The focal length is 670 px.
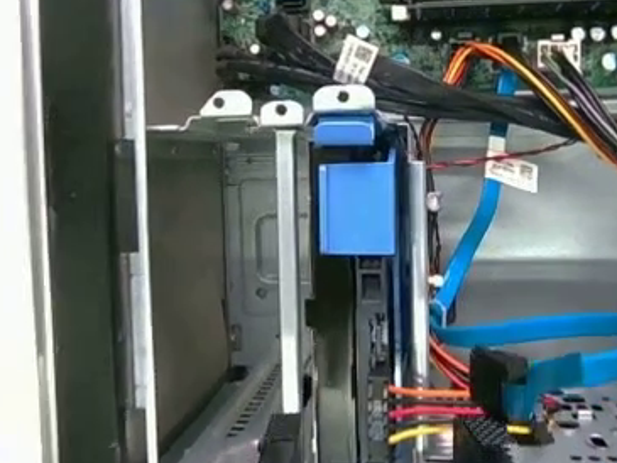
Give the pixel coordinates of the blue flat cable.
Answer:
[602, 365]

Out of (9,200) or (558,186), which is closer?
(558,186)

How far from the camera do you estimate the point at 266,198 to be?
1.146ft

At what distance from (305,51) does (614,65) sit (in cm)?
14.6

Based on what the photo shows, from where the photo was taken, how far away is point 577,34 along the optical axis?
295 mm

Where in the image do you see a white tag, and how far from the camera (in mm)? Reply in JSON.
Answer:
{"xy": [513, 174], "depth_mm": 275}

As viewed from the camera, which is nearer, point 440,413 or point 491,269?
point 440,413

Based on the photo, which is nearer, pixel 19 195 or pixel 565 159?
pixel 565 159

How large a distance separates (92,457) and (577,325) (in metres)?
0.154

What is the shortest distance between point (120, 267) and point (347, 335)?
0.221 feet

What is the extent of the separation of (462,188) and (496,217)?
0.023m

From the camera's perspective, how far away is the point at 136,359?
7.69 inches

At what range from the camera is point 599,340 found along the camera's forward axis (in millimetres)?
335

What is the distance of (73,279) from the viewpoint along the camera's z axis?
0.618 ft

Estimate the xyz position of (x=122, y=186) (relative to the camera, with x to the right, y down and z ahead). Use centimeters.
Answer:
(-5.2, -1.3, 18.8)

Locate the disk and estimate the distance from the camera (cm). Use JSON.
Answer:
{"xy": [355, 277], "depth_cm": 19.8}

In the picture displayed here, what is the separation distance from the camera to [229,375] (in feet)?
1.143

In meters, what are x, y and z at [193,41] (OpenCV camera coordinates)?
(-0.049, -0.081, 0.282)

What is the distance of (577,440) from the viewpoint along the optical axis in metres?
0.282

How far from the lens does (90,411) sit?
192 millimetres
